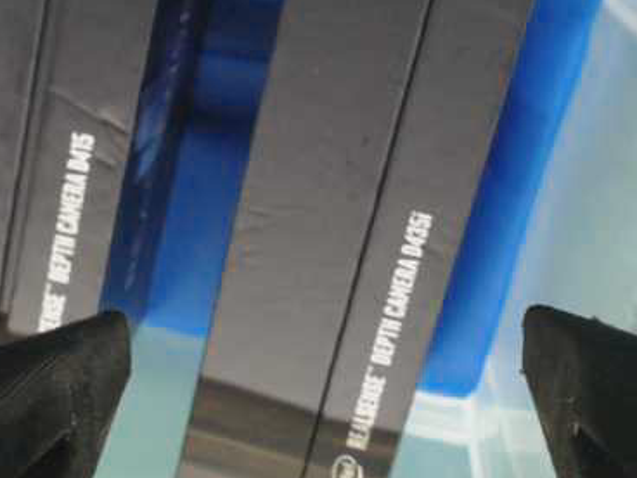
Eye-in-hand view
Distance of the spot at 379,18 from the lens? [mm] ~240mm.
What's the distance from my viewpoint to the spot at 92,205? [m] ~0.258m.
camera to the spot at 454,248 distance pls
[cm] ~25.4cm.
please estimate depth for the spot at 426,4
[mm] ~238mm.
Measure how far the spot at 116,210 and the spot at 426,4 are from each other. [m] ~0.084m.
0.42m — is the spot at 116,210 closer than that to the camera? Yes.
